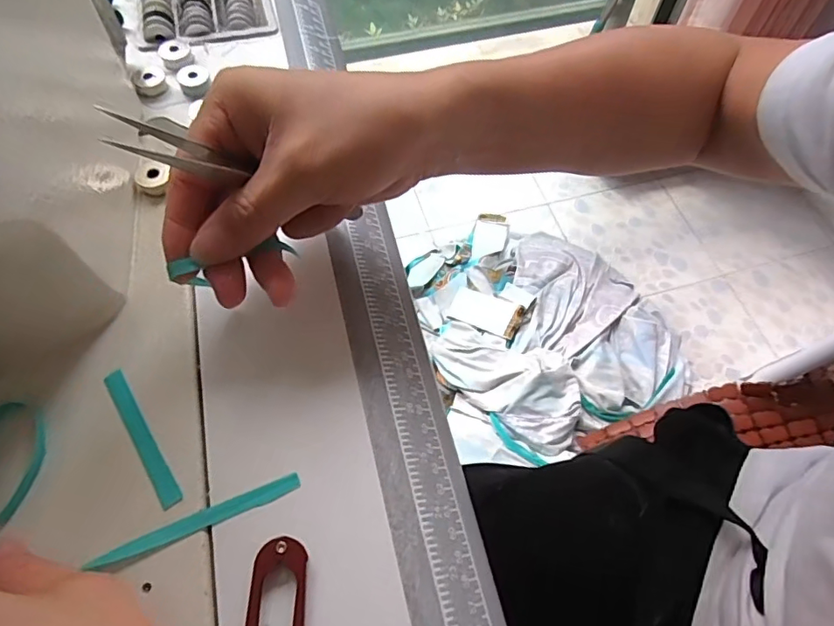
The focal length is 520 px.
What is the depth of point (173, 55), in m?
0.353
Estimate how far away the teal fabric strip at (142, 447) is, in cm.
24.0
